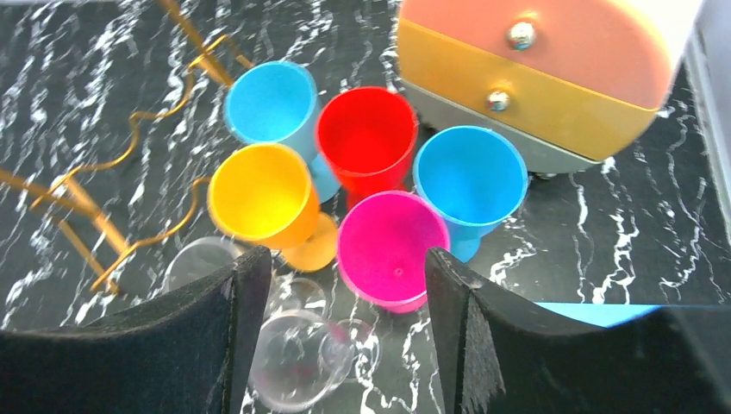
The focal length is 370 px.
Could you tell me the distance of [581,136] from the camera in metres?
0.33

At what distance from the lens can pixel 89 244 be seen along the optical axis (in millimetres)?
490

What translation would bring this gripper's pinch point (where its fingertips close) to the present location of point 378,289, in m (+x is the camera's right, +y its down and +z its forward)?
(0.019, 0.050, 0.171)

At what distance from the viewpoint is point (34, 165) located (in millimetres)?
542

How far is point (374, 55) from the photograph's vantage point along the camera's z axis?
53.7 cm

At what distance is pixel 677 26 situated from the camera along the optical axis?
24.5 cm

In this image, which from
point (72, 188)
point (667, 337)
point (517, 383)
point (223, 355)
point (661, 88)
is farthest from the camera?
point (72, 188)

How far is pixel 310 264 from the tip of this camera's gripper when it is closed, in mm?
305

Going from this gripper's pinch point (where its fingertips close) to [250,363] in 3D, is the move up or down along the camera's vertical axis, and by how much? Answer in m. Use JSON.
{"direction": "down", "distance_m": 0.032}

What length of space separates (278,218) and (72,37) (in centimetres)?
55.9

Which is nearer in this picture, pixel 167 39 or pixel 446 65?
pixel 446 65

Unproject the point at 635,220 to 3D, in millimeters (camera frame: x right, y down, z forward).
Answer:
(306, 11, 419)

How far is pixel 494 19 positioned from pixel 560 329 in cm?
27.7

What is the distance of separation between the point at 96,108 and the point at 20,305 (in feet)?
0.96

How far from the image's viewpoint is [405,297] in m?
0.29

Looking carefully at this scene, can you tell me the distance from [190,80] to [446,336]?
1.910ft

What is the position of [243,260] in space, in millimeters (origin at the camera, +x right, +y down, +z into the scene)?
(-41, 17, 123)

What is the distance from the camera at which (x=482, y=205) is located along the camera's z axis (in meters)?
0.35

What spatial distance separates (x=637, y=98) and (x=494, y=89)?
0.11 meters

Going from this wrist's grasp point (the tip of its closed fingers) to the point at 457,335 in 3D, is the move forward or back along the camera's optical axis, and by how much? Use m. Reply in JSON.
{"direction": "back", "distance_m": 0.050}

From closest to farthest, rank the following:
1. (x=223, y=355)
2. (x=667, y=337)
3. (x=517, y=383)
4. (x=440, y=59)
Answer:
(x=667, y=337) → (x=517, y=383) → (x=223, y=355) → (x=440, y=59)

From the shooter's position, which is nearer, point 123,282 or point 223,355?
point 223,355

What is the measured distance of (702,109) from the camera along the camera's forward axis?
0.45m

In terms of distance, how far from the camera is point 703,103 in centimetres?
45.7

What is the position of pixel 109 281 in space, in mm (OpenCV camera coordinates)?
(-323, 89, 466)

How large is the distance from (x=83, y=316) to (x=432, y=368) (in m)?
0.43

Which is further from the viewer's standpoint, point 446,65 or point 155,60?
point 155,60
